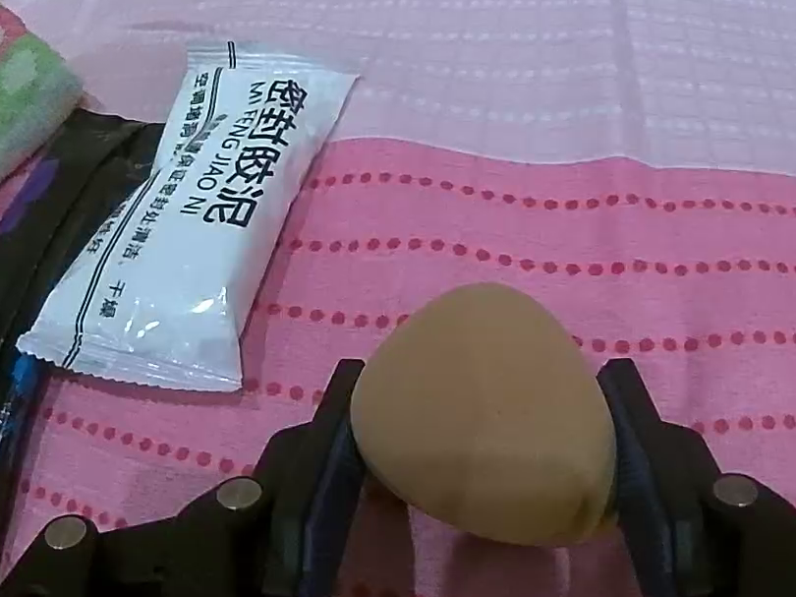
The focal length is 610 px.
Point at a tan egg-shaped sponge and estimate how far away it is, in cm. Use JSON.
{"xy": [479, 414], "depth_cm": 8.7}
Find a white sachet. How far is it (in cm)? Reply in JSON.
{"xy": [151, 303], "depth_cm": 11.9}
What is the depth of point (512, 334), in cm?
9.3
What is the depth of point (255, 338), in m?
0.132
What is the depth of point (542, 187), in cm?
15.8
